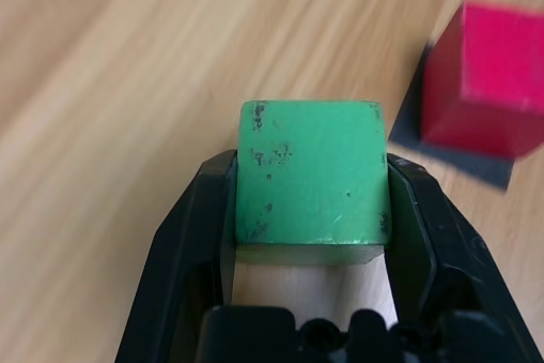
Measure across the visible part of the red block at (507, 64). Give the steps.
Actual size ≈ 5.4 cm
Edge pixels: (493, 154), (517, 8)
Size in pixels = √((517 − 493)² + (154 − 8)²) = 148 px
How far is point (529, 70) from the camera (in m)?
0.137
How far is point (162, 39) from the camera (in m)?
0.186
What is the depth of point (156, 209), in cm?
15.5
